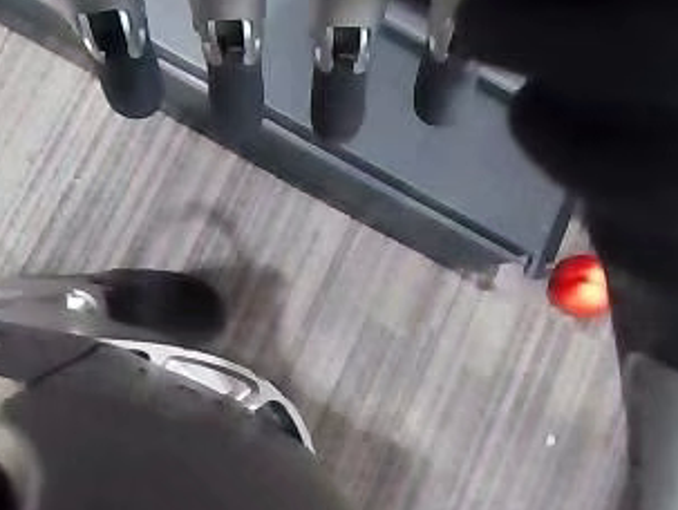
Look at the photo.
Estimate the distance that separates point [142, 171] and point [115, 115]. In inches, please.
2.1 in
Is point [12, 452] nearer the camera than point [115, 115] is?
yep
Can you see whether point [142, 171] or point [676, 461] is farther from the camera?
point [142, 171]
